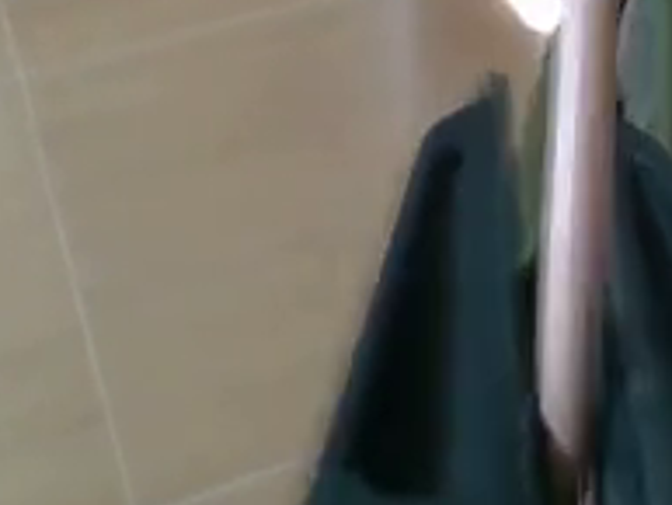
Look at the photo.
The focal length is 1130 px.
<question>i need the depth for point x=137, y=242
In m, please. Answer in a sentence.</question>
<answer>The depth of point x=137, y=242 is 1.51 m.</answer>
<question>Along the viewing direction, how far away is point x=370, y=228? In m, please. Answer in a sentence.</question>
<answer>The depth at point x=370, y=228 is 1.46 m.</answer>
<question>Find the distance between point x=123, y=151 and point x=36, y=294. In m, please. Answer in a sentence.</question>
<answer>The actual distance between point x=123, y=151 and point x=36, y=294 is close to 0.25 m.</answer>
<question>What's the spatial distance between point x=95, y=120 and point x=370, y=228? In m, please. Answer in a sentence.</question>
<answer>Point x=370, y=228 lies at a distance from point x=95, y=120 of about 0.47 m.</answer>
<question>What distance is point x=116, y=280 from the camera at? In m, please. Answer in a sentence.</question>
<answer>The z-distance from the camera to point x=116, y=280 is 1.47 m.</answer>
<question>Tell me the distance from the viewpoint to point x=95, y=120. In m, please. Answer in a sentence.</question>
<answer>In camera coordinates, point x=95, y=120 has a depth of 1.66 m.</answer>
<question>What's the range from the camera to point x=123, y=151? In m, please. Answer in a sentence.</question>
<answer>Point x=123, y=151 is at a depth of 1.61 m.</answer>
